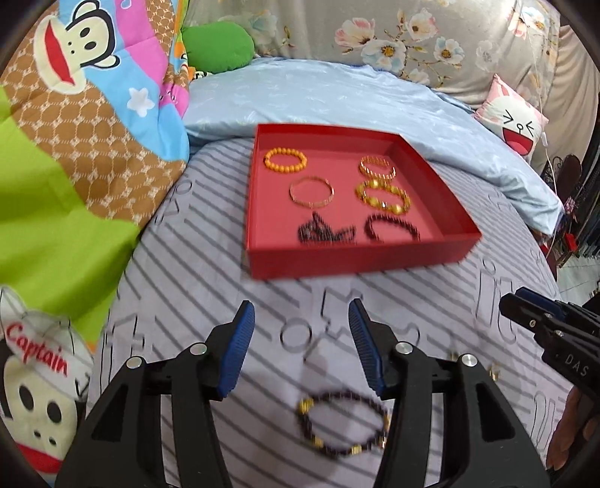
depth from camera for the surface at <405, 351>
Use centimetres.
7.0 centimetres.
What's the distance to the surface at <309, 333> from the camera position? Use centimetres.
17.5 centimetres.
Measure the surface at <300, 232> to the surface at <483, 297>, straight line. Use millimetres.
229 millimetres.
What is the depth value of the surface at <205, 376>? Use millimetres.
64 millimetres.
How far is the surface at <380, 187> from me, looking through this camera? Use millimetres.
304 millimetres.
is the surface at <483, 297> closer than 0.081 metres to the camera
No.
